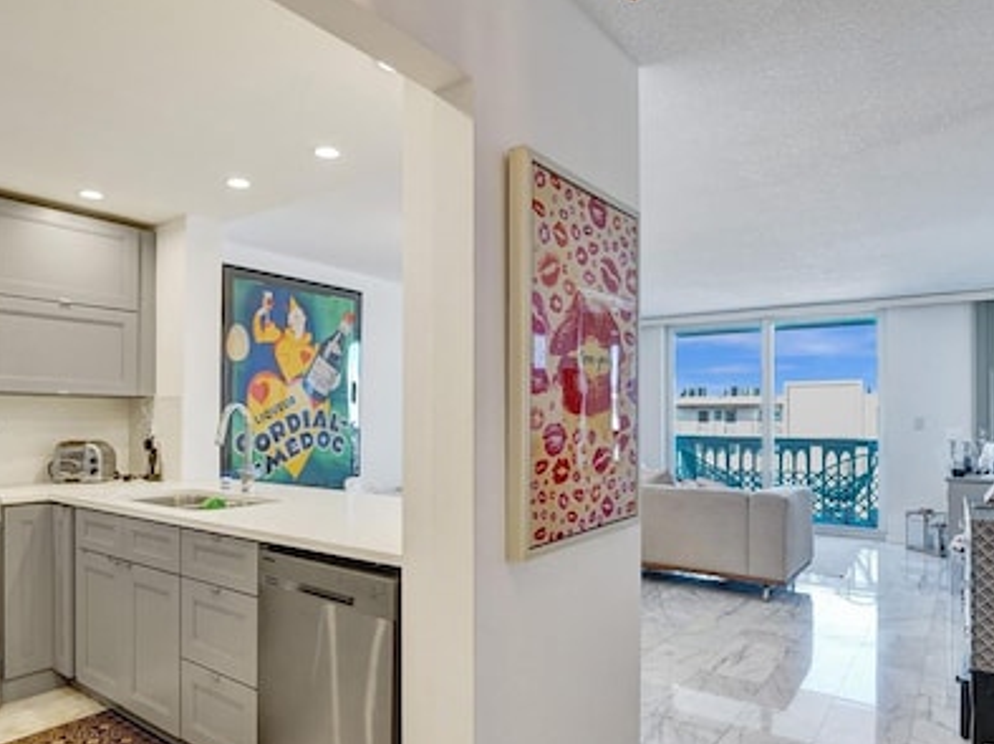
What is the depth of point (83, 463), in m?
3.71
